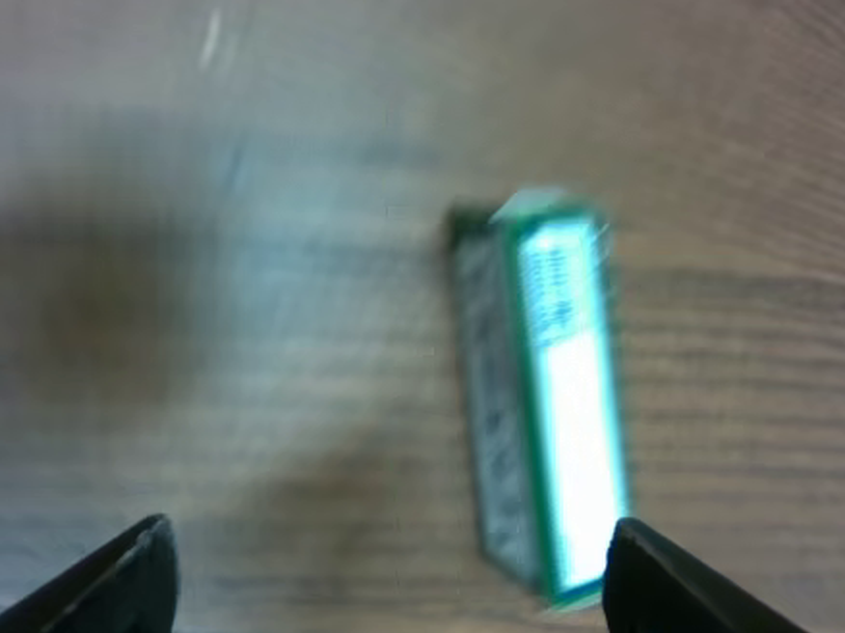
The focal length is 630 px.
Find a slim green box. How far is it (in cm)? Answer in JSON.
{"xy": [529, 247], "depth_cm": 14.5}
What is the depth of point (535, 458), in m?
0.151
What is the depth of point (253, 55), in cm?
15.5
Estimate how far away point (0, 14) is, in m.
0.138
